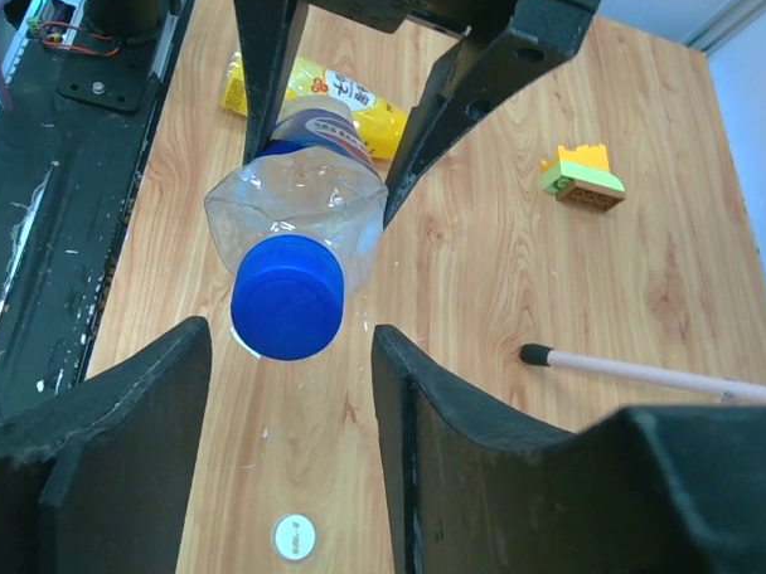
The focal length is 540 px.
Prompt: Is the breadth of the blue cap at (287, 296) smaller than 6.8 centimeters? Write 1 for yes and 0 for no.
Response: 1

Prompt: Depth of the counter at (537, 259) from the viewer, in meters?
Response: The camera is 0.549 meters from the counter at (537, 259).

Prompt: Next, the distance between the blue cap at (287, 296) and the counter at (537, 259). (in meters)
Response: The distance is about 0.476 meters.

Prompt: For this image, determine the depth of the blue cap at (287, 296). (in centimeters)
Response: 13.6 centimeters.

